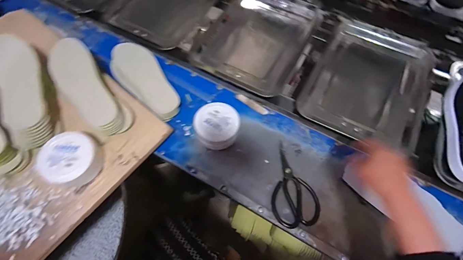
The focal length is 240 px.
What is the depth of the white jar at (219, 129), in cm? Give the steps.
Endpoints: (217, 101), (217, 150)
Physical size ≈ 11.6 cm
Size in pixels = 150 - 101 = 49 px
Depth = focal length · physical size / size in pixels = 240 · 11.6 / 49 = 56.8 cm
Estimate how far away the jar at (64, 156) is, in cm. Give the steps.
Endpoints: (34, 161), (104, 161)
Physical size ≈ 13.9 cm
Size in pixels = 104 - 34 = 70 px
Depth = focal length · physical size / size in pixels = 240 · 13.9 / 70 = 47.7 cm
